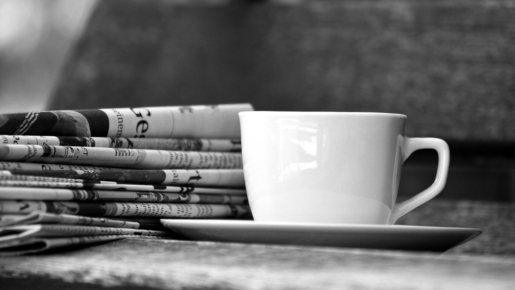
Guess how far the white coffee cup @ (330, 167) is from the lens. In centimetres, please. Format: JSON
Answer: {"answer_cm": 37.9}
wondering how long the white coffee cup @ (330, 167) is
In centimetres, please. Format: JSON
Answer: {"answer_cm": 10.1}
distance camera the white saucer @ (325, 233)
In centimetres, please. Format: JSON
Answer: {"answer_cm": 32.2}
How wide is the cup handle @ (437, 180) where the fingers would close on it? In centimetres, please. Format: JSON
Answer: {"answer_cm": 2.5}
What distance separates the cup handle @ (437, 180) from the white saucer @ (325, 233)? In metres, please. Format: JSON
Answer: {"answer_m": 0.115}
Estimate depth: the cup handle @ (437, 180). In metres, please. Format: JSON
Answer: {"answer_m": 0.413}
